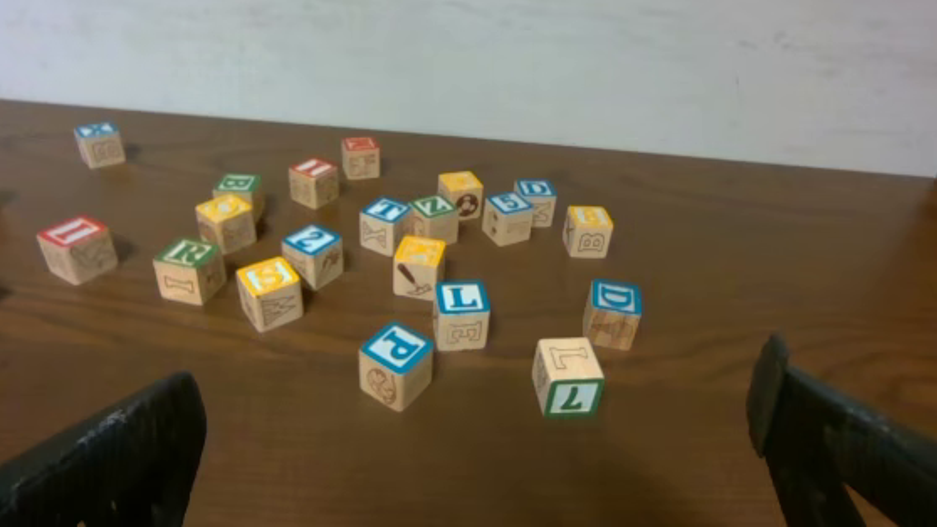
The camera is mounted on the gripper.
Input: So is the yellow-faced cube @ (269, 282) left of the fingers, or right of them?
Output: Left.
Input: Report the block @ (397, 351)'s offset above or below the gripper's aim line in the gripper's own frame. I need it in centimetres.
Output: Down 10.9 centimetres.
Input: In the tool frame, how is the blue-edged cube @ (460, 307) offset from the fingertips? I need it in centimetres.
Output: Left 0.8 centimetres; down 10.8 centimetres; forward 19.9 centimetres.
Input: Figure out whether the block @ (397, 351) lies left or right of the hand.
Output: Left.
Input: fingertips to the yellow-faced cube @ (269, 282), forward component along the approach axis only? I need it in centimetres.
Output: About 21.2 centimetres.
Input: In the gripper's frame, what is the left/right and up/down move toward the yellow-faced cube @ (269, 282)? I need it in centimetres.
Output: Left 12.4 centimetres; down 9.9 centimetres.
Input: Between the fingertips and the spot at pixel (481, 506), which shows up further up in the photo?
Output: The fingertips.
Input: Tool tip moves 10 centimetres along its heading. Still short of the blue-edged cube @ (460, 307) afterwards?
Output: Yes.
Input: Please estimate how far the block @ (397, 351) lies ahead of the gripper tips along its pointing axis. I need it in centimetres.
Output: About 15.9 centimetres.
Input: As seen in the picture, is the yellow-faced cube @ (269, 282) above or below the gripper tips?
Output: Above.
